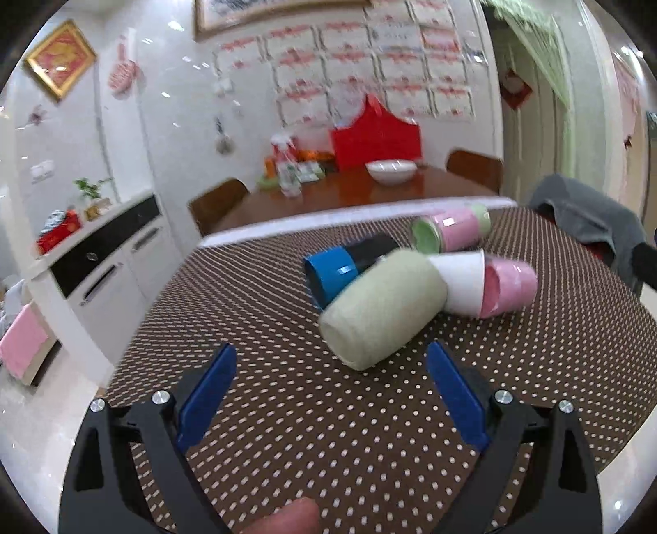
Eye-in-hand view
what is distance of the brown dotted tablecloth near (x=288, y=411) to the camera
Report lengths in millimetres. 192 mm
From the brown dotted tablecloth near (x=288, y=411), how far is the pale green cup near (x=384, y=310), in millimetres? 119 mm
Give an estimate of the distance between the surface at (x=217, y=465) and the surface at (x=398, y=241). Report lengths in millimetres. 403 mm
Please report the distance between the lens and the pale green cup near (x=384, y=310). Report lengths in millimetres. 199 mm
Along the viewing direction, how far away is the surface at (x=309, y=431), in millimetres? 173 mm
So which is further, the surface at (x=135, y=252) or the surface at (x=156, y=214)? the surface at (x=156, y=214)
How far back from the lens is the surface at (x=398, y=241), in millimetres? 419 mm
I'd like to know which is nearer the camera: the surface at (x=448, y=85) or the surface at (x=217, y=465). the surface at (x=217, y=465)
